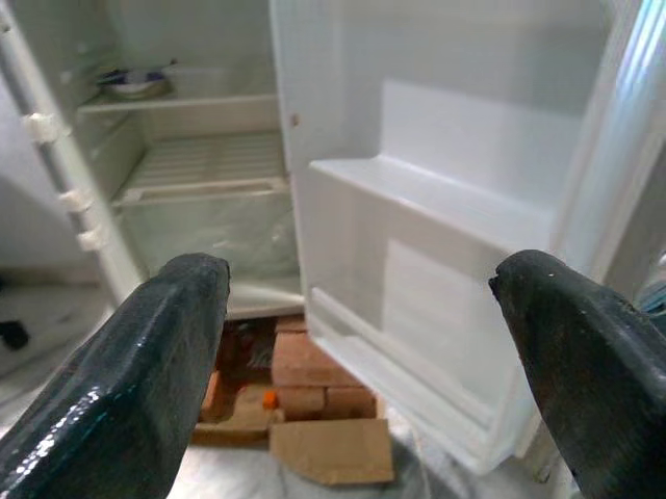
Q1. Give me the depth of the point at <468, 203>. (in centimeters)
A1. 40.9

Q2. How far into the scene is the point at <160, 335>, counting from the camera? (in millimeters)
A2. 65

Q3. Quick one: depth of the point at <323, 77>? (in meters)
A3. 0.484

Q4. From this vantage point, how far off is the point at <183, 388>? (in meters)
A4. 0.074

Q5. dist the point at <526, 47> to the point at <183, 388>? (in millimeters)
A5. 342

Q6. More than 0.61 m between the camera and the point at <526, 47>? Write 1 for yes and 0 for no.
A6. 0

